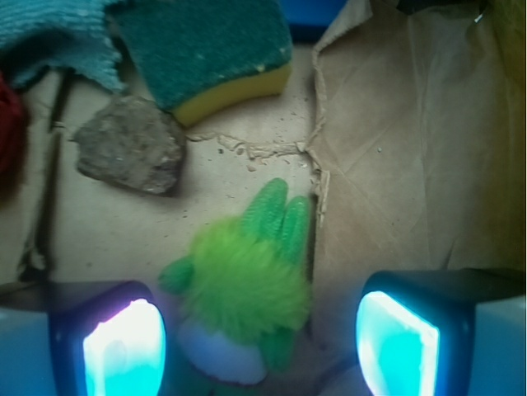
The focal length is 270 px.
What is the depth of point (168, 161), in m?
0.09
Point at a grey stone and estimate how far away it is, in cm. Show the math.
Pixel: (132, 142)
Edge pixels: (119, 185), (141, 98)
Size in pixels = sqrt((141 - 119)^2 + (185 - 98)^2) = 90 px
Physical size: about 3.1 cm
Depth = focal length * physical size / size in pixels = 270 * 3.1 / 90 = 9.3 cm
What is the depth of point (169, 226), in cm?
10.9
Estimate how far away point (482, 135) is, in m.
0.11
